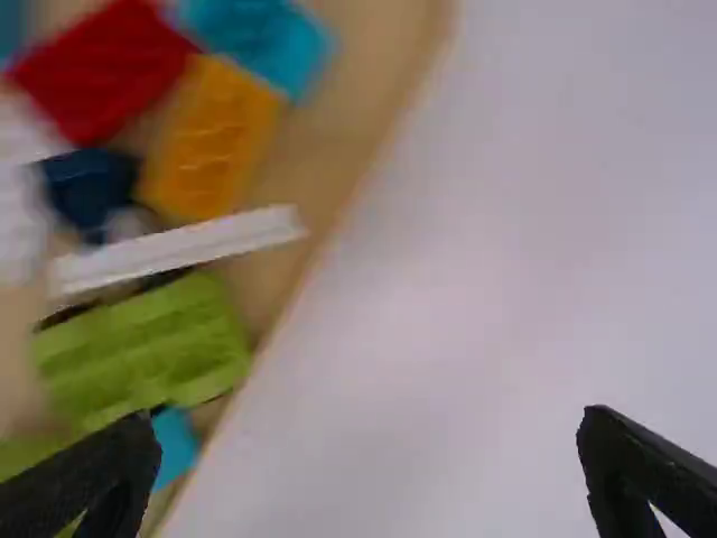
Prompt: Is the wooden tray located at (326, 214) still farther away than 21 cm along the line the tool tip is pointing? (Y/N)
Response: N

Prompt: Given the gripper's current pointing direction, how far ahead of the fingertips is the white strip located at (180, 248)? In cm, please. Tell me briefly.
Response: About 9.1 cm, forward only.

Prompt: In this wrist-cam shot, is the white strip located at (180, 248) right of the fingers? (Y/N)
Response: N

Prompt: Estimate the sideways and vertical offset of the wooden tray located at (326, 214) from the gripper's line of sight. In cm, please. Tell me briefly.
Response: Shift it 2.0 cm to the left and 0.6 cm up.

